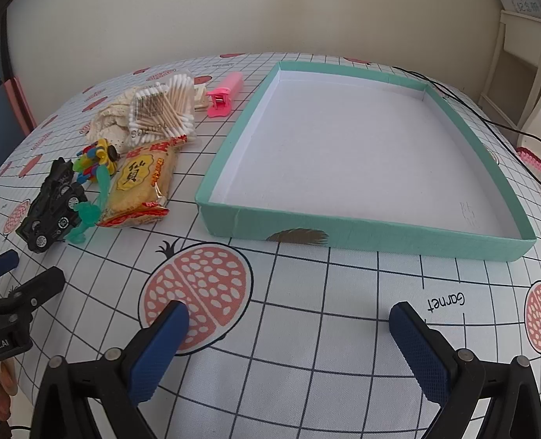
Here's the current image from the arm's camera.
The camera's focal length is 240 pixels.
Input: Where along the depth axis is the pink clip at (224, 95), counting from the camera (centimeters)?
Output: 22.9 centimeters
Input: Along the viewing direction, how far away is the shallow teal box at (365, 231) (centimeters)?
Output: 11.2 centimeters
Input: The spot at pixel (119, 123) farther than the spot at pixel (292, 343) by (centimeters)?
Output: 10.9 centimeters
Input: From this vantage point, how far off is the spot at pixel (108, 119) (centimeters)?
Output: 20.9 centimeters
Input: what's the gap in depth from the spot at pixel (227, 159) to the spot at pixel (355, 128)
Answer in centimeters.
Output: 5.3 centimeters
